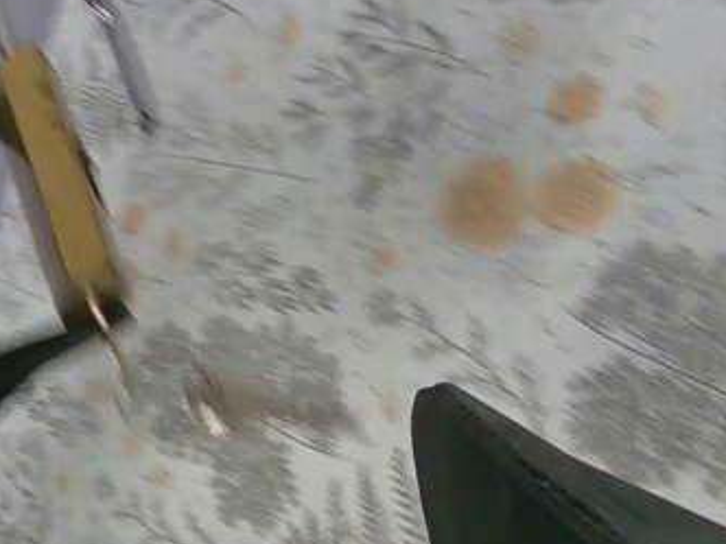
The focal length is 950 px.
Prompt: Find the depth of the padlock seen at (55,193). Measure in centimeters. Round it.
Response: Around 18 centimeters.

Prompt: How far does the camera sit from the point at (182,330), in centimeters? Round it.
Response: Around 51 centimeters.

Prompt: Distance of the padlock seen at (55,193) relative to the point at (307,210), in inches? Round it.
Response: Around 11 inches.

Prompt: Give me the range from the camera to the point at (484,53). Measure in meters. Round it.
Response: Around 0.42 meters.

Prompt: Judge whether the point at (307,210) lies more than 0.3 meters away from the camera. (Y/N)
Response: Y.

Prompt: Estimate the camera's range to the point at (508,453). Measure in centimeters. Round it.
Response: Around 11 centimeters.

